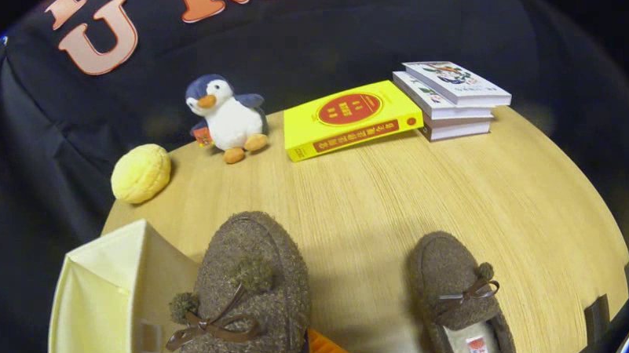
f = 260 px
depth reading for the yellow book near (x=349, y=119): 47.3 centimetres
distance the pale yellow fabric storage box near (x=93, y=329) to the yellow book near (x=349, y=119): 57.9 centimetres
the yellow round plush near (x=141, y=173) vs the brown fuzzy shoe near (x=246, y=289) depth delta: 37.4 centimetres
